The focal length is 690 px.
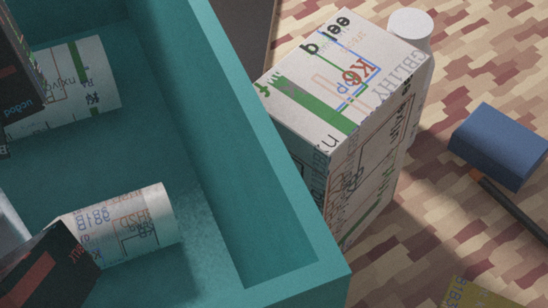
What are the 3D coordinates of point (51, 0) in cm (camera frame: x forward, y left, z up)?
(58.5, 18.8, 13.0)

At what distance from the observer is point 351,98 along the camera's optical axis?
1.249 feet

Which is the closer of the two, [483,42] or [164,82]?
[164,82]

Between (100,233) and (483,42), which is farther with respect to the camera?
(483,42)

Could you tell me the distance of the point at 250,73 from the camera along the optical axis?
58.9 centimetres

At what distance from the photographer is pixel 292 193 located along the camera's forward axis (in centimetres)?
27.0

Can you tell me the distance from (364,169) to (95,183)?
0.724 feet

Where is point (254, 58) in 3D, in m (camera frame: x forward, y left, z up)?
(0.599, 0.017, 0.082)

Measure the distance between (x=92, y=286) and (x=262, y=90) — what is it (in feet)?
0.460

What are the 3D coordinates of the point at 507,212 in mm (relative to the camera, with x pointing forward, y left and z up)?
(520, -175, -44)

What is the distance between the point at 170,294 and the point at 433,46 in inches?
12.60

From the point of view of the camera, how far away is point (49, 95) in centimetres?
51.8

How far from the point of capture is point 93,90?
0.528m

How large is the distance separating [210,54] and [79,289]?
0.140 m

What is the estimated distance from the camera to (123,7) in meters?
0.621

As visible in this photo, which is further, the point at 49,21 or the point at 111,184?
the point at 49,21

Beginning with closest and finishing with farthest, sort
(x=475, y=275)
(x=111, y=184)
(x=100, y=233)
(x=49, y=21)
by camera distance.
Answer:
(x=100, y=233)
(x=475, y=275)
(x=111, y=184)
(x=49, y=21)

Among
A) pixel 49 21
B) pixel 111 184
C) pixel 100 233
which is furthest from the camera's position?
pixel 49 21

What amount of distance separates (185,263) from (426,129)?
8.79 inches

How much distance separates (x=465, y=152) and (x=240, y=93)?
0.291 metres

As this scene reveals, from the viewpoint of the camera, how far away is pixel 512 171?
0.514 m

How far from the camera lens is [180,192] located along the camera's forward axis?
0.526 meters

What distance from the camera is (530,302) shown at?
47.9 centimetres
